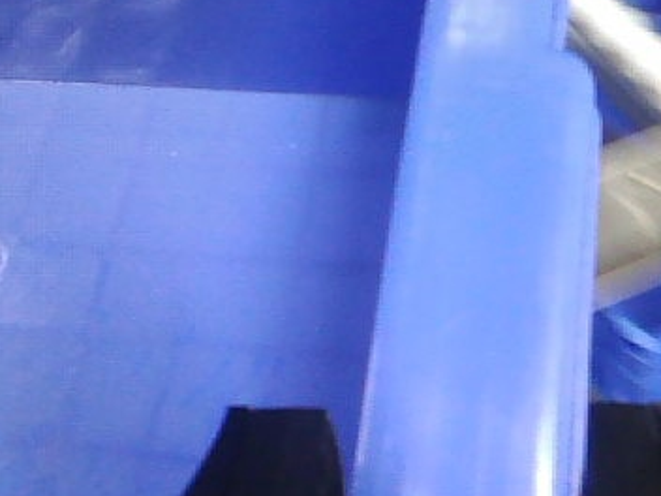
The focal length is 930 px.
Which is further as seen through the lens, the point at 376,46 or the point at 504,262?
the point at 376,46

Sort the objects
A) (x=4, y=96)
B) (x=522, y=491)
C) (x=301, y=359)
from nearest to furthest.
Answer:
(x=522, y=491) < (x=301, y=359) < (x=4, y=96)

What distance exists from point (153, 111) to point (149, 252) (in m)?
0.053

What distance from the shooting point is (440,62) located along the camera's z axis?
0.313ft

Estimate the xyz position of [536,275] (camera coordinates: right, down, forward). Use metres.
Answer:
(0.024, 0.003, 0.108)

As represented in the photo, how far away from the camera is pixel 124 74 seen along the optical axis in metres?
0.324

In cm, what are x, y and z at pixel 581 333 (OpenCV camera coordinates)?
(2.9, 1.0, 10.5)

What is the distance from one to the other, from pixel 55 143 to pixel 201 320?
0.084 m

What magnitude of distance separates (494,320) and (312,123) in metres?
0.219

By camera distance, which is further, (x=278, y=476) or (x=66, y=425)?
(x=66, y=425)

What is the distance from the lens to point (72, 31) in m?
0.310

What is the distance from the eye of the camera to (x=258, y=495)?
0.092 metres

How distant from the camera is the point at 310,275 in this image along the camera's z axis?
11.85 inches

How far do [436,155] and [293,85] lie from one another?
0.761 feet

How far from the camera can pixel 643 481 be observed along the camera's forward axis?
9.3cm

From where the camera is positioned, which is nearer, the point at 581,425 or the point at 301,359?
the point at 581,425

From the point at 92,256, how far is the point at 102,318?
2.1cm

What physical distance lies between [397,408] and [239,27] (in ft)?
0.663

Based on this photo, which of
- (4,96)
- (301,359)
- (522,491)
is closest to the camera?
(522,491)

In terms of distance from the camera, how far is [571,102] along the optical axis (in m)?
0.097

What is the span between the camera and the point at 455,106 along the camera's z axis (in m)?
0.092

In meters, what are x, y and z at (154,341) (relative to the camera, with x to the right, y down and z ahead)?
(-0.053, 0.028, 0.292)

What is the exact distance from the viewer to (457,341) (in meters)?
0.105
